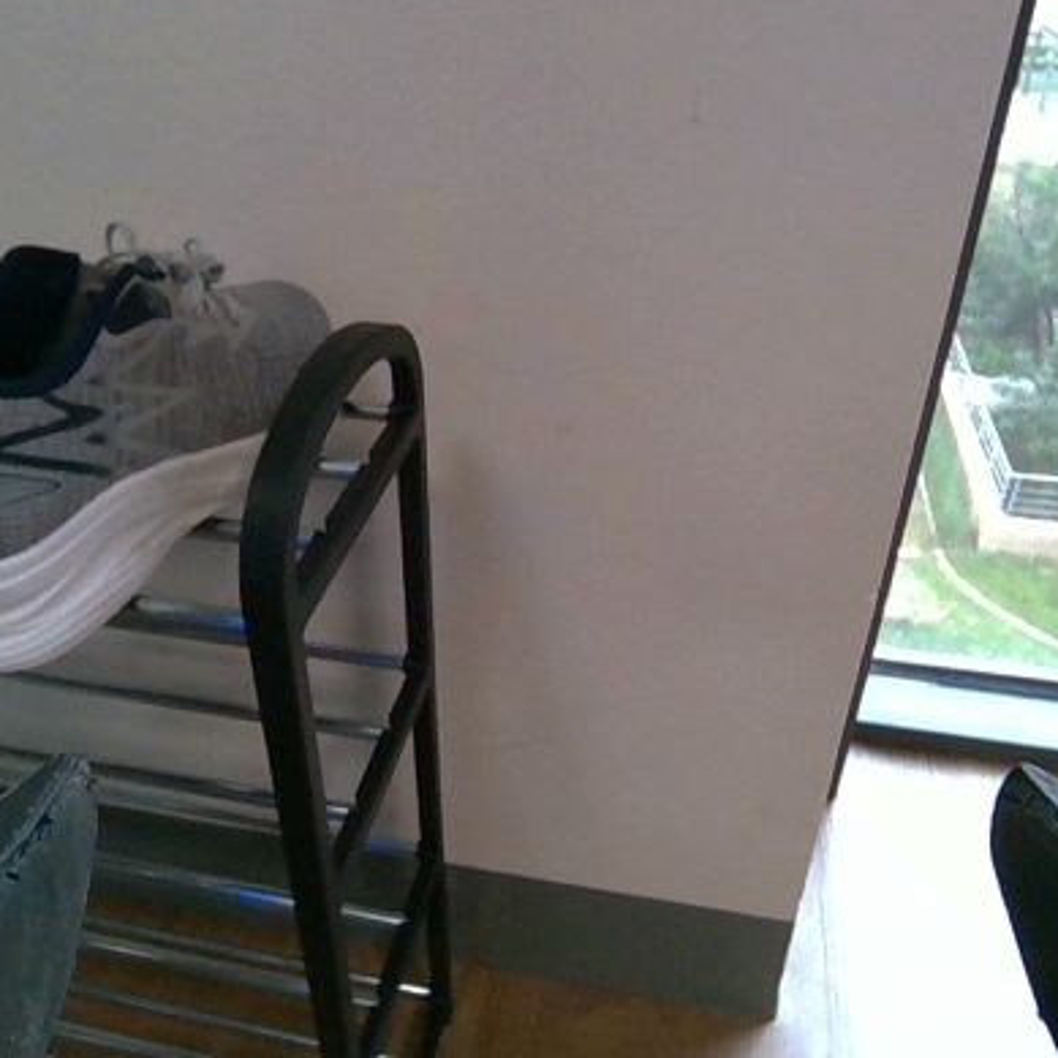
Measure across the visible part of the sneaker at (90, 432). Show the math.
True size ≈ 12.4 cm
Edges: (53, 250), (124, 599)
Size in pixels = sqrt((124 - 53)^2 + (599 - 250)^2) = 356 px
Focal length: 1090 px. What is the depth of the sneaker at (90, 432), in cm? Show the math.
Depth = focal length * true size / size in pixels = 1090 * 12.4 / 356 = 38.0 cm
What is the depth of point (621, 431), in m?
0.57
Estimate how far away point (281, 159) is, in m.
0.53
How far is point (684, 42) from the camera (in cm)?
46.9
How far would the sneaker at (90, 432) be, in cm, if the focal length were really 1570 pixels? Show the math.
Depth = focal length * true size / size in pixels = 1570 * 12.4 / 356 = 54.7 cm
